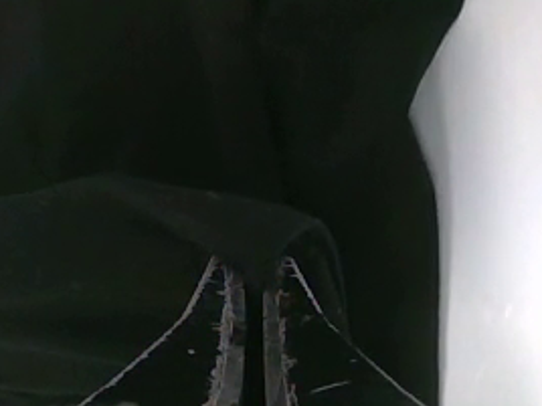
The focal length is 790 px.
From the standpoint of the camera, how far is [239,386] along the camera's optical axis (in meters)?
0.09

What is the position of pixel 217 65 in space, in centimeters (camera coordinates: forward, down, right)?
(22.3, -3.9, -1.5)

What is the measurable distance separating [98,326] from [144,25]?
98 millimetres

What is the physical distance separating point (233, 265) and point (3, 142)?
15.5 cm

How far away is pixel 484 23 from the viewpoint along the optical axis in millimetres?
209

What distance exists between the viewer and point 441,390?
0.780 ft

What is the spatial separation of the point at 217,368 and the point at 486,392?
6.35 inches

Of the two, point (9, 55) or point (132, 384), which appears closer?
point (132, 384)

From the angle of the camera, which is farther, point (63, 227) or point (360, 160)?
point (360, 160)

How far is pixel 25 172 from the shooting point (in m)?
0.26

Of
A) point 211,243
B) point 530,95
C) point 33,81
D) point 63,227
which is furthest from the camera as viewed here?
point 33,81

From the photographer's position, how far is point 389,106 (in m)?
0.21

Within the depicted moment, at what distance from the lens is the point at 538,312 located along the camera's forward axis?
8.68 inches

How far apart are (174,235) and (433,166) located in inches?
3.63

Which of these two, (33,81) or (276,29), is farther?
(33,81)

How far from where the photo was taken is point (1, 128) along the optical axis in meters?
0.26

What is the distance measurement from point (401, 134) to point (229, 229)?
79 mm

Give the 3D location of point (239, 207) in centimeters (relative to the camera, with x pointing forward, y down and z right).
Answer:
(15.8, 0.1, -0.6)

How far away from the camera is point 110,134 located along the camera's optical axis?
247 mm

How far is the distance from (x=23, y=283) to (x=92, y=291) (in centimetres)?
1.6

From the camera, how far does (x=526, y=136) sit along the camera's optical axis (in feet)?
0.69

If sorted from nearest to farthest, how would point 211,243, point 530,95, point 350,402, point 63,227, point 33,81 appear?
point 350,402 < point 211,243 < point 63,227 < point 530,95 < point 33,81

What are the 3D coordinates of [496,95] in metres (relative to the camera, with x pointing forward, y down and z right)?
(0.212, -0.029, 0.060)
